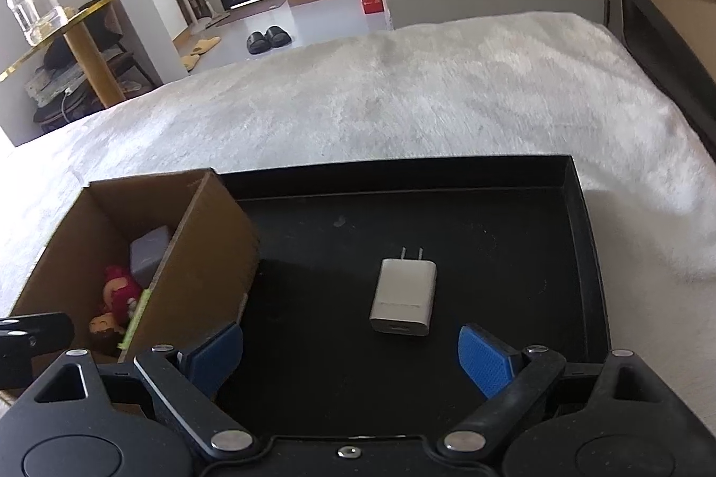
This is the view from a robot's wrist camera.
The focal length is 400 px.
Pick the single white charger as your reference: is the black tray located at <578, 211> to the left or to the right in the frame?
right
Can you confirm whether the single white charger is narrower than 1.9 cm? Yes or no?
No
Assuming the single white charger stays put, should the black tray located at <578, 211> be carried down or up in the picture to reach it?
down
